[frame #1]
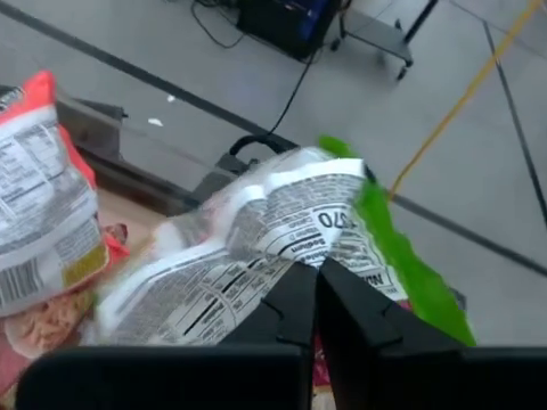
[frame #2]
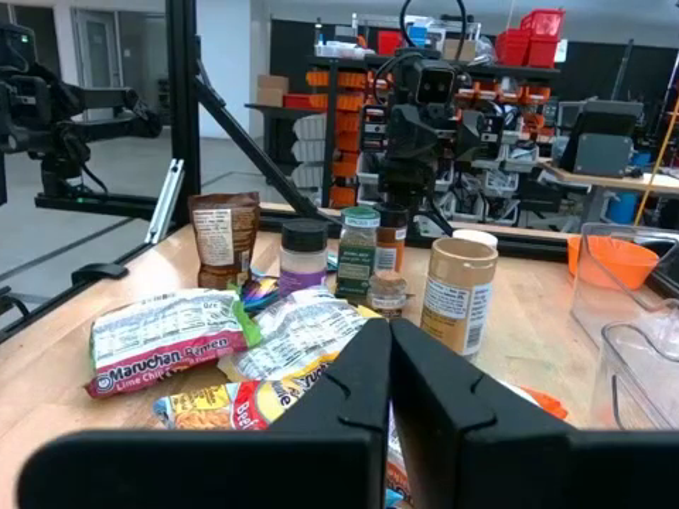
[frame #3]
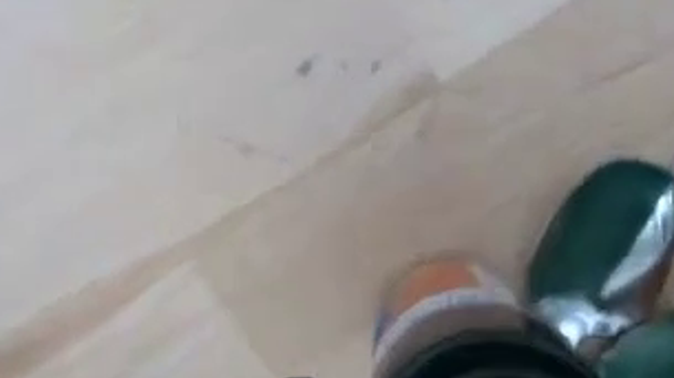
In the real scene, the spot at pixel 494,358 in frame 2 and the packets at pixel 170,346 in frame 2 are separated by 0.29 metres, point to point.
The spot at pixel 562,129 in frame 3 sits 0.22 metres from the camera.
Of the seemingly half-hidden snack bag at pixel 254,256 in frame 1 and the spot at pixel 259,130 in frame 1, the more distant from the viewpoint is the spot at pixel 259,130 in frame 1.
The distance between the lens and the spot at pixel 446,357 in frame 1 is 0.04 metres.
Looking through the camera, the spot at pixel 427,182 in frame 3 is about 0.22 metres away.
